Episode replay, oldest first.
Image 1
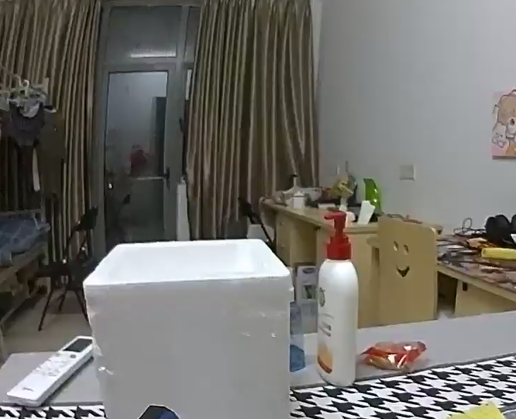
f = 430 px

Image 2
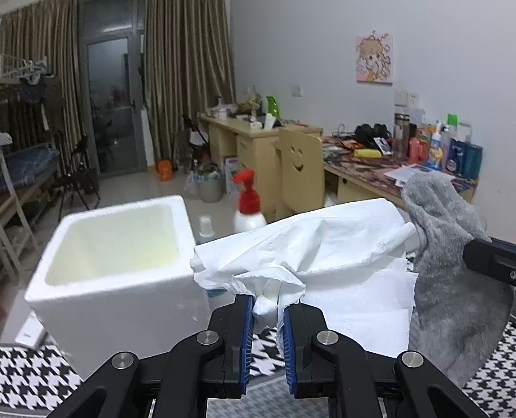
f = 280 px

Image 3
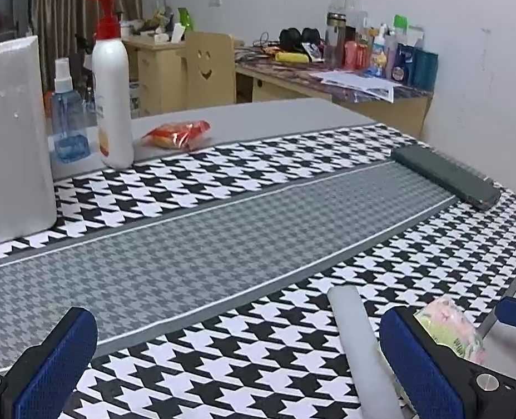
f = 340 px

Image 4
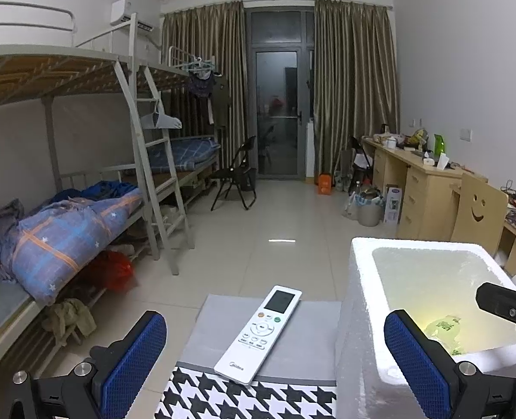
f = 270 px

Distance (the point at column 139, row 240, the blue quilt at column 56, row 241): 1.24 m
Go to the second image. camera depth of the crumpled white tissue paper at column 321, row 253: 0.13 m
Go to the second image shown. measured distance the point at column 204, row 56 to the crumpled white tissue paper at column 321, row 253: 3.85 m
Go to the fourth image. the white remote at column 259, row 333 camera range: 0.32 m
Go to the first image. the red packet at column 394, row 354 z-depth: 0.50 m
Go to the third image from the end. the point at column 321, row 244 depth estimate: 0.13 m
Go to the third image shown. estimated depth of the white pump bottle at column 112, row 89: 0.32 m
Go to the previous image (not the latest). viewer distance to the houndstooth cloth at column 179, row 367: 0.17 m
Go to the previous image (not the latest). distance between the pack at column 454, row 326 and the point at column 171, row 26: 2.99 m
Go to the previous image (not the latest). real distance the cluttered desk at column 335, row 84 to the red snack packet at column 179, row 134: 0.61 m
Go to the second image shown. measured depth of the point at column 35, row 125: 2.62 m
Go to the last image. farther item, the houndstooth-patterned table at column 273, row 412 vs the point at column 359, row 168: The point at column 359, row 168
